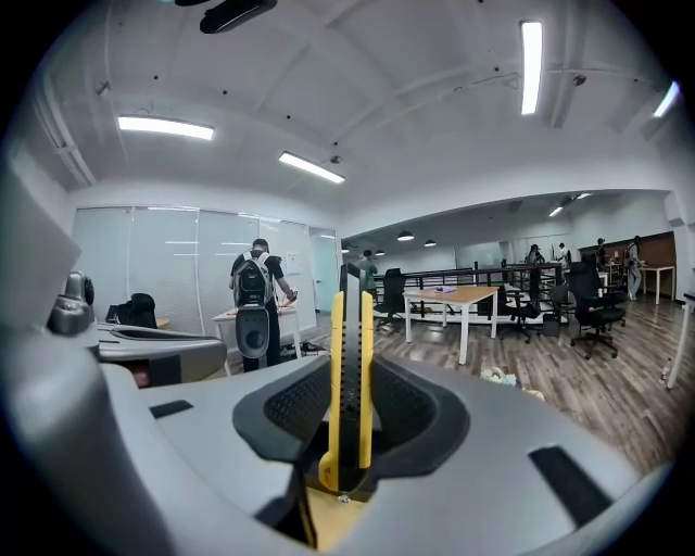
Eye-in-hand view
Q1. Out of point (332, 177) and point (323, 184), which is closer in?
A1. Point (332, 177)

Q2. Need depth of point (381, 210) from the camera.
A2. 12.0 feet

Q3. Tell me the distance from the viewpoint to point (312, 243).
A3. 15.0 feet

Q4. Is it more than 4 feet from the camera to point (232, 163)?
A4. Yes

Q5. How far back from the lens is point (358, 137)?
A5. 8.6 feet

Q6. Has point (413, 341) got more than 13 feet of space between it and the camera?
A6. No

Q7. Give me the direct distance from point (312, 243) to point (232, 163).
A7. 9.1 feet

